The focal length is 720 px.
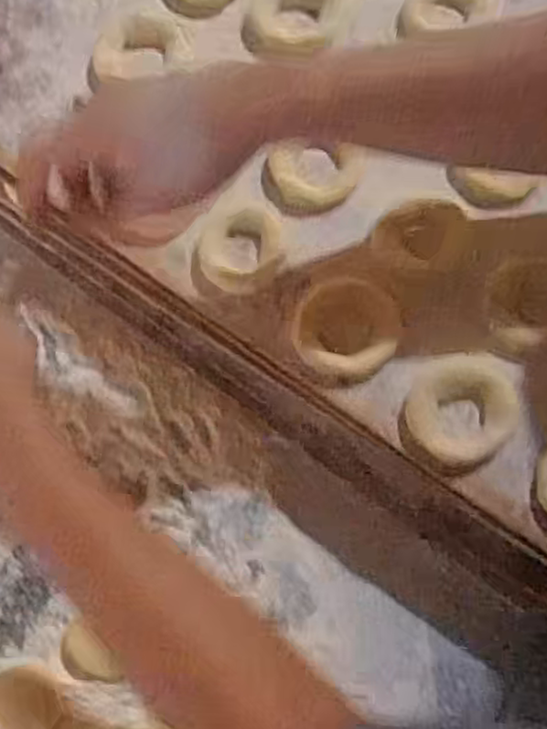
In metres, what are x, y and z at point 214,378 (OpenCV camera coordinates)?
(-0.046, 0.012, 0.551)

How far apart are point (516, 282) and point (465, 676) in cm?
26.5

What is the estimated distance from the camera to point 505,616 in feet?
1.581

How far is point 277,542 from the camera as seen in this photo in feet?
1.689

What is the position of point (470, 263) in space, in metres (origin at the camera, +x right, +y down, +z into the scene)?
(0.127, -0.063, 0.477)

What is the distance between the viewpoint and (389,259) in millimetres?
476

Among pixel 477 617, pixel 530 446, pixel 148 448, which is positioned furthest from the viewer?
pixel 148 448

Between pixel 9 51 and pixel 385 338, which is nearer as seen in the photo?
pixel 385 338

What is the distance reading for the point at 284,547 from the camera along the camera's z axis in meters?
0.514

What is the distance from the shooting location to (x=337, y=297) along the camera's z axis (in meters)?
0.467

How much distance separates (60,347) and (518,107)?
36.3cm

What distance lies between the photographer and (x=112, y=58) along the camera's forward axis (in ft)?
1.776

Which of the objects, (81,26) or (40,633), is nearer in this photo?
(40,633)

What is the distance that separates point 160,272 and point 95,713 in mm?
309

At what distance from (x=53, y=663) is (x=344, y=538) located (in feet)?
0.751

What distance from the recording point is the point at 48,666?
491mm

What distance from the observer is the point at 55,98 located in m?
0.538

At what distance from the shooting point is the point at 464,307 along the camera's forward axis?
467 mm

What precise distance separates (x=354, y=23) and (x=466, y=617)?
43.0 cm

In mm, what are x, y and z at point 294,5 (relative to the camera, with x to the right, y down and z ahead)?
(14, -256, 546)

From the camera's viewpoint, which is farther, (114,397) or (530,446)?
(114,397)

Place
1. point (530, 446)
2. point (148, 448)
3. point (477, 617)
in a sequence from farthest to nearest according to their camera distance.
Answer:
point (148, 448) > point (477, 617) > point (530, 446)

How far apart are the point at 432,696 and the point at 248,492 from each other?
19.0cm
